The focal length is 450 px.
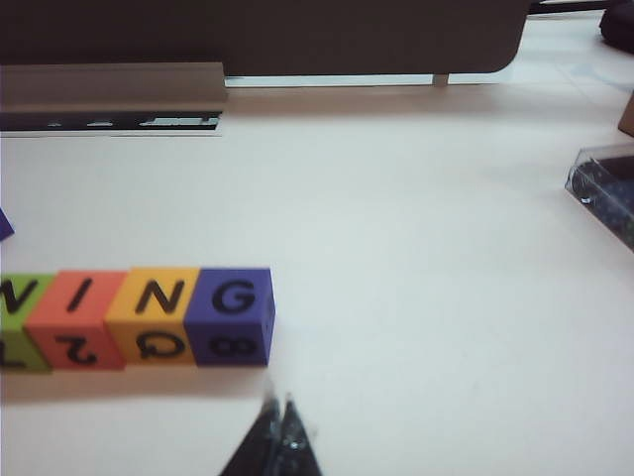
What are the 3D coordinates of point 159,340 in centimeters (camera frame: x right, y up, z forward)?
(-10.8, -6.9, 30.0)

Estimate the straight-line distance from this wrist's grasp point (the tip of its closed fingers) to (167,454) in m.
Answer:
0.216

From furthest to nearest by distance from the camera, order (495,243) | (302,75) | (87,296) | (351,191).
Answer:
(302,75), (351,191), (495,243), (87,296)

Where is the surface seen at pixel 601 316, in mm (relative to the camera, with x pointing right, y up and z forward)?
(218, -62, 353)

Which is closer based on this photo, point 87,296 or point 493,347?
point 87,296

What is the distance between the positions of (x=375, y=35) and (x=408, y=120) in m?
0.130

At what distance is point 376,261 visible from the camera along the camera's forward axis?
402mm

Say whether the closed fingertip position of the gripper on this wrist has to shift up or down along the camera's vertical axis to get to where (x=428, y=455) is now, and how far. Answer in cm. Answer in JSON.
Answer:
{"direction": "down", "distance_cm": 9.4}

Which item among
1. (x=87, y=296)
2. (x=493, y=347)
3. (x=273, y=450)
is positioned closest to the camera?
(x=273, y=450)

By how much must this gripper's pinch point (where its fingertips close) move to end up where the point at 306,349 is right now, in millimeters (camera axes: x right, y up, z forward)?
(-3, -45, 234)

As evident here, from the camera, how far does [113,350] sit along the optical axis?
302 mm

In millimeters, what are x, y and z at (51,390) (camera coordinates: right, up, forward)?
(-184, -104, 306)

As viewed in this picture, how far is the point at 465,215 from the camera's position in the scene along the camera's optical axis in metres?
0.453

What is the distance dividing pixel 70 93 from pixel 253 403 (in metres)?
0.573

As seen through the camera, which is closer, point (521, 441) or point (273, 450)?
point (273, 450)

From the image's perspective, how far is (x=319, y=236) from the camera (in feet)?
1.409

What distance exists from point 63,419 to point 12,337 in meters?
0.063

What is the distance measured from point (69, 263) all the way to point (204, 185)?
15.5 cm

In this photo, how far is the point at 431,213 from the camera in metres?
0.456

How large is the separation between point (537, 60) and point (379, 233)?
1.827 feet

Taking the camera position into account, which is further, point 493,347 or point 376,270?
point 376,270

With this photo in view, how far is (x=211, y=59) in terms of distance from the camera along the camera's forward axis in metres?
0.653

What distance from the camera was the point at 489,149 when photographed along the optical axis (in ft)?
1.811

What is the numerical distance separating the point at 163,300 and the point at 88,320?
0.152 ft

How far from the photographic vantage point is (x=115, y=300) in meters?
0.301

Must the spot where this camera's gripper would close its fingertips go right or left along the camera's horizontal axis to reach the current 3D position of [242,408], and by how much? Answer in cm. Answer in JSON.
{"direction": "left", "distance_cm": 4.4}

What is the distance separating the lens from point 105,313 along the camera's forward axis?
0.293 m
